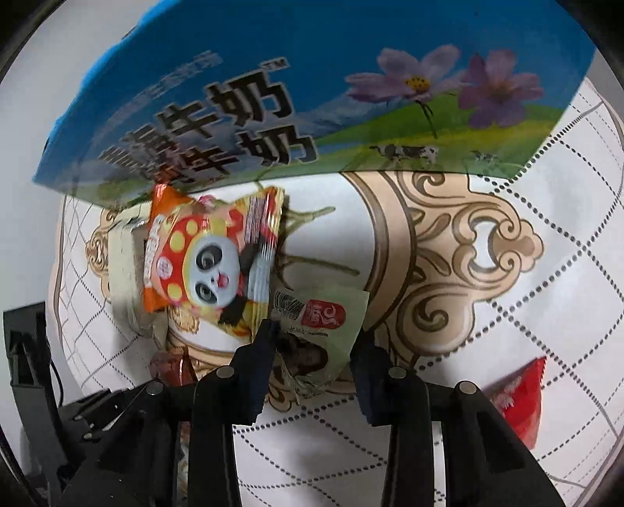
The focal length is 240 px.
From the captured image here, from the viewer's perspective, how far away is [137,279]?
14.6 centimetres

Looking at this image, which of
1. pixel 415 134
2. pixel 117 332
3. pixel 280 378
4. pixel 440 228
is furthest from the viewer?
pixel 117 332

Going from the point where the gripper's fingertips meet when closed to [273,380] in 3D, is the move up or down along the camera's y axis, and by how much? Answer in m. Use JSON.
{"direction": "down", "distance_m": 0.034}

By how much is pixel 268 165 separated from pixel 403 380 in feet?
0.381

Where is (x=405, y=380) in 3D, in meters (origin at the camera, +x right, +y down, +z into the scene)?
(0.031, 0.038, 0.069)

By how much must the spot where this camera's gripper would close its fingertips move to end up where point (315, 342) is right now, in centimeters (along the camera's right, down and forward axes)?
(0.1, -0.2, -2.7)

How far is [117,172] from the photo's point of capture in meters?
0.109

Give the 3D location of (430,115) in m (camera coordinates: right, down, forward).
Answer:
(0.045, -0.056, 0.069)

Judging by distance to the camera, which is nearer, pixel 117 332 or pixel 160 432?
pixel 160 432

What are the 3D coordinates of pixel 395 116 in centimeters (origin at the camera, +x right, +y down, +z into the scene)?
(3.2, -5.6, 7.4)

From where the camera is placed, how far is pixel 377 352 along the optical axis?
87mm

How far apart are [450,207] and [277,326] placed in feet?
0.341

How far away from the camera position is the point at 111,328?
0.196 metres

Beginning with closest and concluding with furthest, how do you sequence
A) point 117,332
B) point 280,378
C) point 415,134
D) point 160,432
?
point 160,432
point 415,134
point 280,378
point 117,332

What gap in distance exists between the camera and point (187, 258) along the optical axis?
0.362ft

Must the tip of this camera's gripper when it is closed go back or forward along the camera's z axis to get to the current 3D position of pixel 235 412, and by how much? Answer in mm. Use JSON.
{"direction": "back", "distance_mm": 65}

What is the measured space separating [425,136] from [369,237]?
0.182ft

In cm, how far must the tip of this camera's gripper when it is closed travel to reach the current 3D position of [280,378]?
3.6

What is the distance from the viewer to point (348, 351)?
94 millimetres

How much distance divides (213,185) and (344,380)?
142 mm

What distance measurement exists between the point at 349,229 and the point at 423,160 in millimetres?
52

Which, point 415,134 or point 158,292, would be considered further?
point 158,292

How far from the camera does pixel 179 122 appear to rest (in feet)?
0.251

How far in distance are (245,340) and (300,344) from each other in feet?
0.101

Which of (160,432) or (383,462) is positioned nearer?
(160,432)

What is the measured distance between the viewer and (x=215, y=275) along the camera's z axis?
109 mm

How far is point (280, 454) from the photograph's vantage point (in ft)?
0.413
